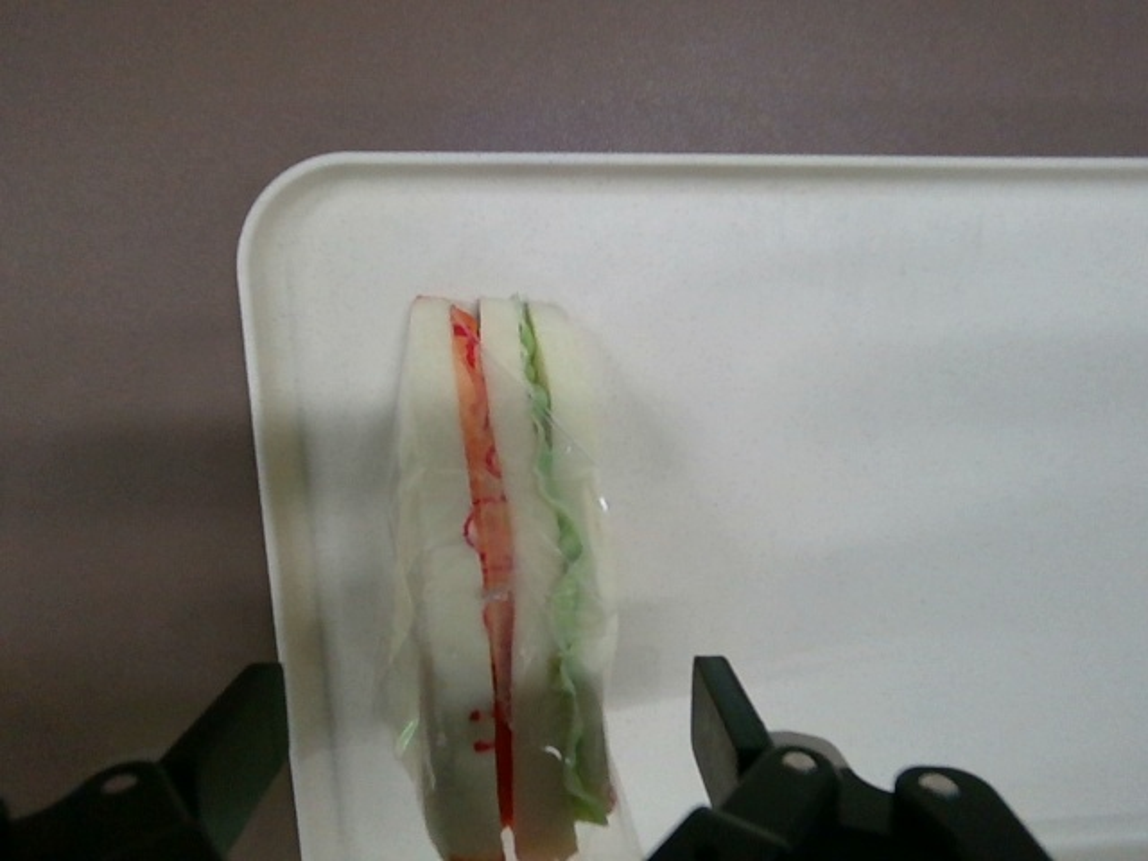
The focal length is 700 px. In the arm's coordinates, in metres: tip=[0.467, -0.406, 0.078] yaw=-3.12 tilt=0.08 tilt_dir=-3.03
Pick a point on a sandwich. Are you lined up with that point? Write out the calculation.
Sandwich: at (499, 503)
Where the gripper would land: (527, 662)
Error right in the image ≈ -0.006 m
Error up in the image ≈ 0.033 m
Image right, in the arm's axes = (cos(yaw), sin(yaw)) = (cos(-3.12), sin(-3.12)) = (-1.000, -0.022)
Image up, in the arm's axes = (-sin(yaw), cos(yaw)) = (0.022, -1.000)
Move = error right · image right + error up · image up = -0.006 · (-1.000, -0.022) + 0.033 · (0.022, -1.000) = (0.007, -0.033) m
Target = tip + move = (0.467, -0.406) + (0.007, -0.033) = (0.474, -0.439) m
Distance to move = √(0.007² + (-0.033)²) = 0.034 m
Lined up (within 0.02 m)? 0.034 ≥ 0.02, so no
